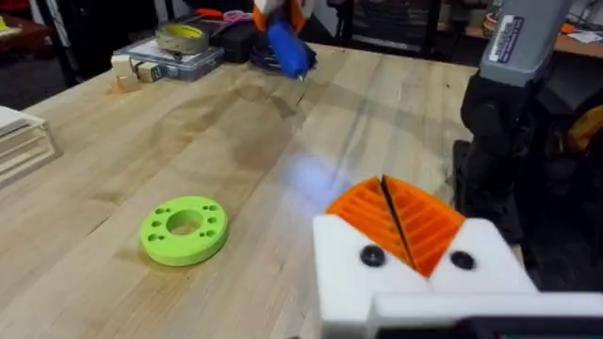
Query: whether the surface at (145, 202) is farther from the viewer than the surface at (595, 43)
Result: No
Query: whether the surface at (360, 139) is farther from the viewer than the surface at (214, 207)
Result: Yes
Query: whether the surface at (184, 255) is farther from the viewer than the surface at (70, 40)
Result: No
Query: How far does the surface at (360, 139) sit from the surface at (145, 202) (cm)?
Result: Roughly 32.5 centimetres
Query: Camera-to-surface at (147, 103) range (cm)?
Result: Roughly 61.7 centimetres
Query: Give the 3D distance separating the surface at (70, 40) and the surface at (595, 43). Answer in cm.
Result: Roughly 273.3 centimetres
